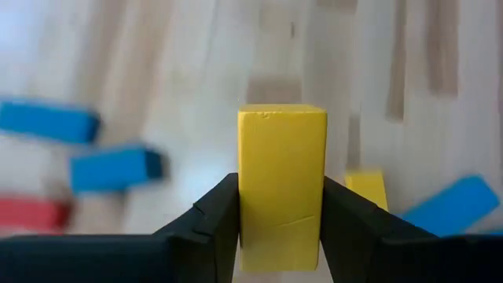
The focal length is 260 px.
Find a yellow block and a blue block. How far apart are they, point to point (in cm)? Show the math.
Yellow block: at (281, 129), depth ~ 8.4 cm
Blue block: at (65, 124), depth ~ 22.0 cm
Gap in the image plane ~ 17.4 cm
Depth gap = 22.0 - 8.4 = 13.6 cm
Distance = sqrt(gap in the image plane**2 + depth gap**2) = sqrt(17.4**2 + 13.6**2) = 22.1 cm
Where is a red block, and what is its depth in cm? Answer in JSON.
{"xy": [34, 215], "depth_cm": 20.7}
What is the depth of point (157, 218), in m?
0.213
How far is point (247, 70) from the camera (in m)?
0.231
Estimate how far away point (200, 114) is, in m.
0.227
